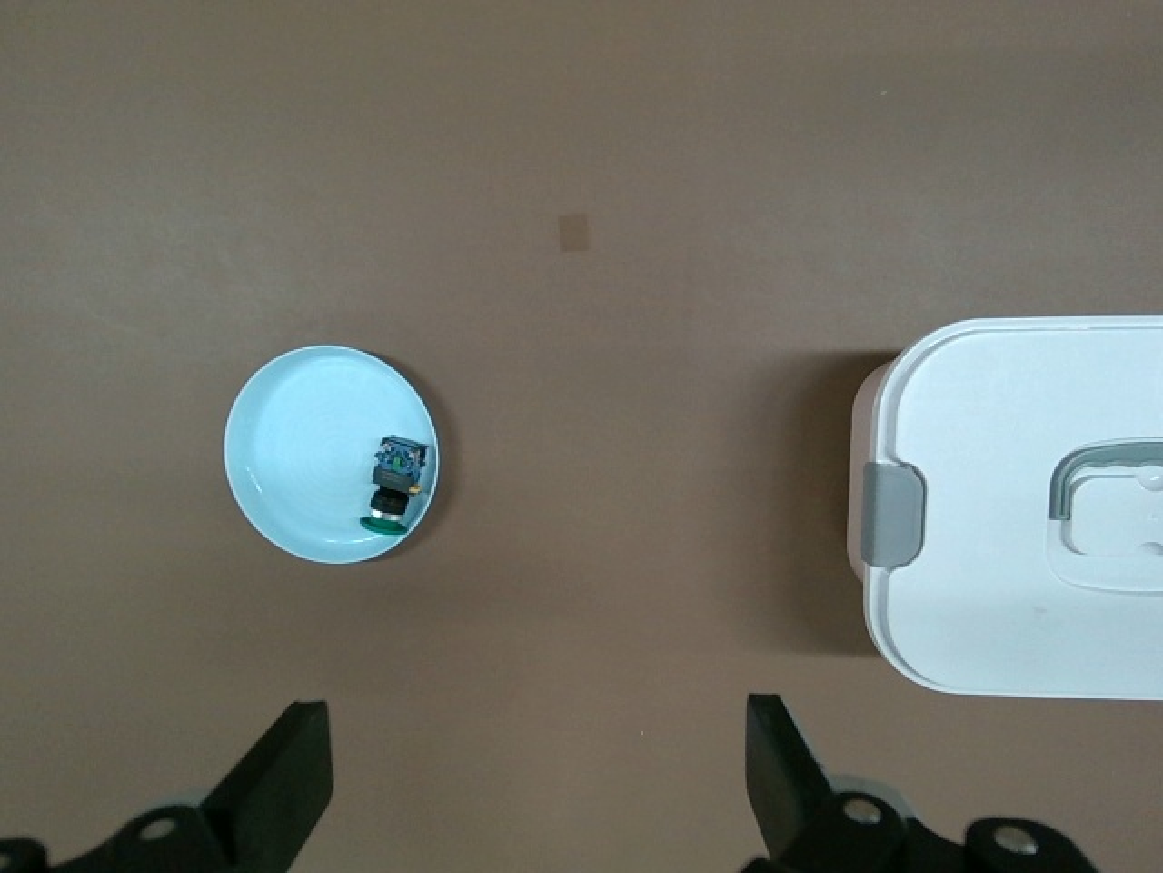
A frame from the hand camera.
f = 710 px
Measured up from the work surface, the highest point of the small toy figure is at 35 millimeters.
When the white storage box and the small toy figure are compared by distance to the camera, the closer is the white storage box.
